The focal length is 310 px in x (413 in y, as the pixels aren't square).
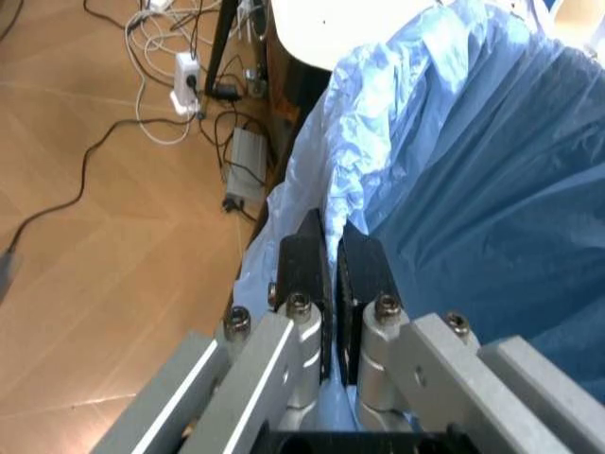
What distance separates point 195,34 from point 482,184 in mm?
1494

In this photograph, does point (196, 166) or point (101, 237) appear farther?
point (196, 166)

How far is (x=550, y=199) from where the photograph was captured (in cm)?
18.3

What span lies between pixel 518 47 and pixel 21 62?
139.0 cm

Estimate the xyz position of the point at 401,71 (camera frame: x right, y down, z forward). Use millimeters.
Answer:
(41, -48, 124)

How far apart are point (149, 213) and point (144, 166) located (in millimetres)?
141

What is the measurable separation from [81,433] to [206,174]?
0.662m

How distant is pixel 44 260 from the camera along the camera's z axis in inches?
31.19

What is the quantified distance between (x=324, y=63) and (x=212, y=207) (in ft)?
2.787

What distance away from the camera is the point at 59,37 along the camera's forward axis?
1106mm

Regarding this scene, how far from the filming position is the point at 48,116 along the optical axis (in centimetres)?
96.2

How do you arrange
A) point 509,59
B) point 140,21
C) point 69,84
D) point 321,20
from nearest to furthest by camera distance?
1. point 509,59
2. point 321,20
3. point 69,84
4. point 140,21

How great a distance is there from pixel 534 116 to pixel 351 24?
6.74 inches

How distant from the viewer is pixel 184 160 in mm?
1087

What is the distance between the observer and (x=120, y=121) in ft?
3.458

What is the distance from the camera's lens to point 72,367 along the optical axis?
0.722m

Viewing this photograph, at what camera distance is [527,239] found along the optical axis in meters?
0.198

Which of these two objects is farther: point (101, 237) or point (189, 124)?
point (189, 124)

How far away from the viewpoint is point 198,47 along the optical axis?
1.365 m

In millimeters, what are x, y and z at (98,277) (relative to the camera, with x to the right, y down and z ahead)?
(-553, 99, 824)

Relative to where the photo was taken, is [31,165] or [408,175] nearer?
[408,175]

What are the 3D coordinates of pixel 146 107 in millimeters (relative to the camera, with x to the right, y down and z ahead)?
(-574, -336, 1118)

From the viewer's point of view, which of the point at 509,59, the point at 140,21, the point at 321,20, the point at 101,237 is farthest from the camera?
the point at 140,21
